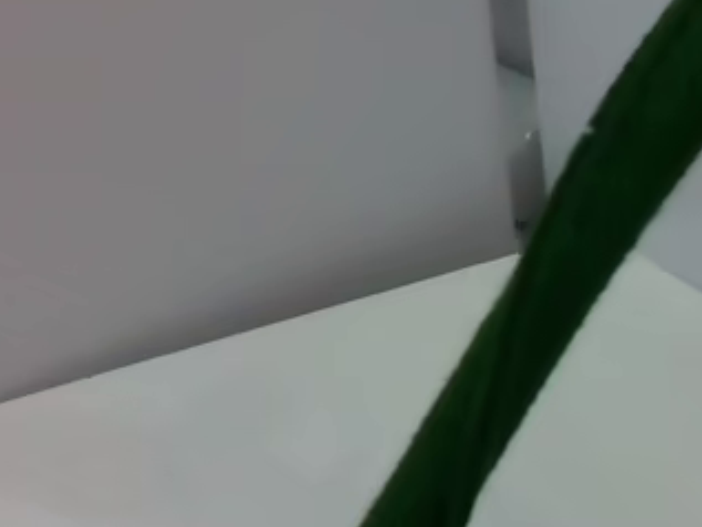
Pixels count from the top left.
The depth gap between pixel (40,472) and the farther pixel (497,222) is 0.207 meters.
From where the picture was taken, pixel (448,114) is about 0.822 meters away.
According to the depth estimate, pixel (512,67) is 0.876 meters from the camera.
